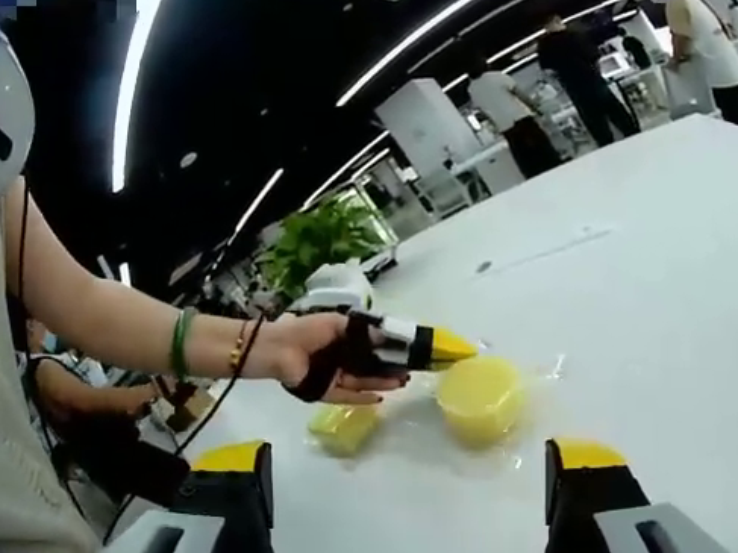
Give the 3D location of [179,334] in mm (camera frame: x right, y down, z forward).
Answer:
(-182, 49, 262)

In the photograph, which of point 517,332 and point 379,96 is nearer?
point 517,332

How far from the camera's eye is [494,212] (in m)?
0.884

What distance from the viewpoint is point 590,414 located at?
188 millimetres

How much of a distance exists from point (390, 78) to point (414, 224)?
8.883 ft

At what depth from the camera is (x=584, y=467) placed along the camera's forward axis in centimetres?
6.8

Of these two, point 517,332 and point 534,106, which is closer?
point 517,332

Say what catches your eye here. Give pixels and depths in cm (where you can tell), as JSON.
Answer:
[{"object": "round block", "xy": [476, 399], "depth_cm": 25.0}, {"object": "potted plant", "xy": [323, 238], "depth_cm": 86.4}, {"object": "clear plastic wrap", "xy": [529, 385]}, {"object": "white counter", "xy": [709, 296]}]

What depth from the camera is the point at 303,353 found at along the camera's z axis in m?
0.289

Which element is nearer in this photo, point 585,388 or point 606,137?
point 585,388

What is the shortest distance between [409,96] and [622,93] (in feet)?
11.938

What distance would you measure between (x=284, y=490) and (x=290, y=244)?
24.85 inches

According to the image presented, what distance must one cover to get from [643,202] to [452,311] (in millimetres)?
387

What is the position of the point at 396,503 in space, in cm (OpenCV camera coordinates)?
(1.9, 20.9, 24.0)

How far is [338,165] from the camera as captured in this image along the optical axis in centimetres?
576.3

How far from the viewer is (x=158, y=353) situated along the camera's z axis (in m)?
0.253

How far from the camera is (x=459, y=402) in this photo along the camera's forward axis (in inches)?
10.16

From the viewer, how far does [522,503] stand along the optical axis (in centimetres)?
16.5
